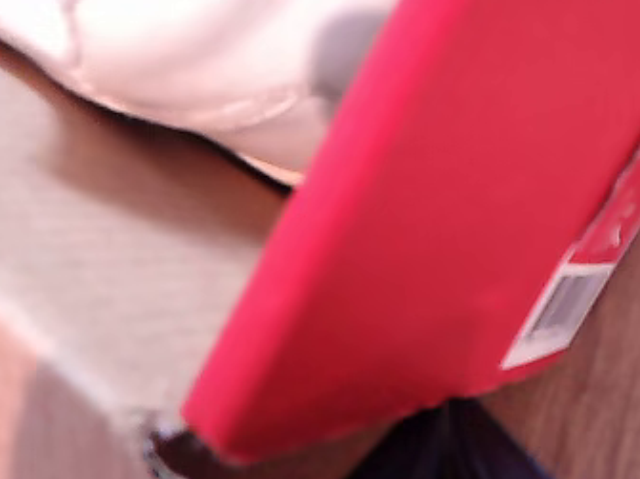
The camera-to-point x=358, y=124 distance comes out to 7.1cm.
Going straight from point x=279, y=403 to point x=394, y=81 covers 3.4cm.
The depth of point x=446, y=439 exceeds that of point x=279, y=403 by 3.0cm.
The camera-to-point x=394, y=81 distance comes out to 7.0cm.
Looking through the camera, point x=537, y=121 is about 8.9cm away.
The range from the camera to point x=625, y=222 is 14.2cm.
